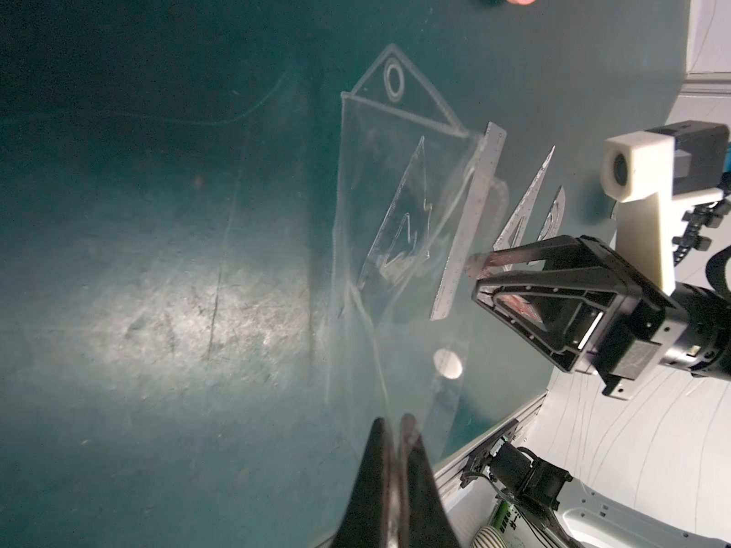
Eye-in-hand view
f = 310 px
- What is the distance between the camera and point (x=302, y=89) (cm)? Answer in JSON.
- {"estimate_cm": 13.1}
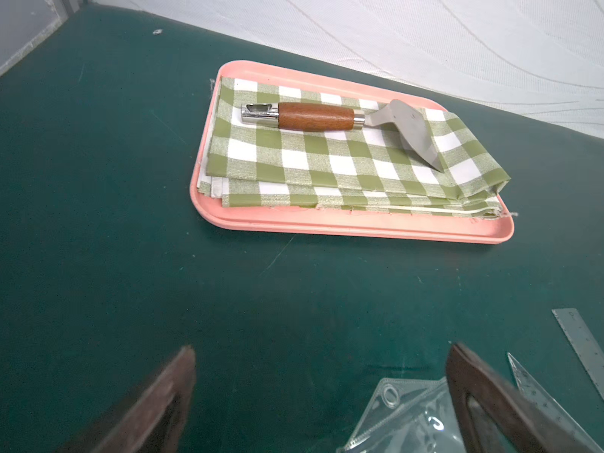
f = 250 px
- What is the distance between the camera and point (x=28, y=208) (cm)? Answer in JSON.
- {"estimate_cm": 17.3}
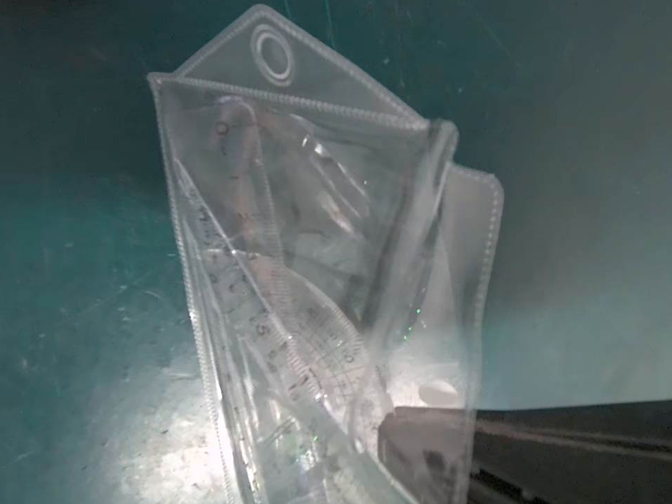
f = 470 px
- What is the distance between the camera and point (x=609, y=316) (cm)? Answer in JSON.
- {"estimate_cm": 18.3}
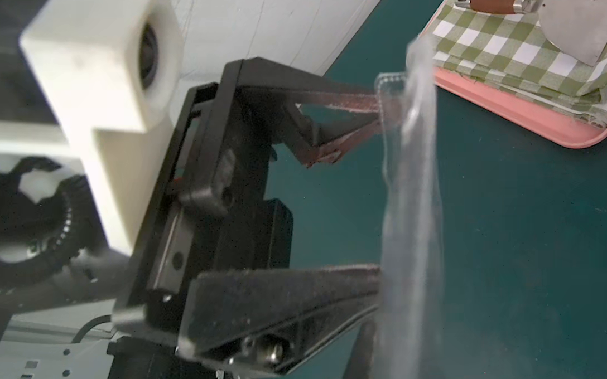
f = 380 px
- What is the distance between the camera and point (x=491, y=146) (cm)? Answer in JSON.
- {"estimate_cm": 38.9}
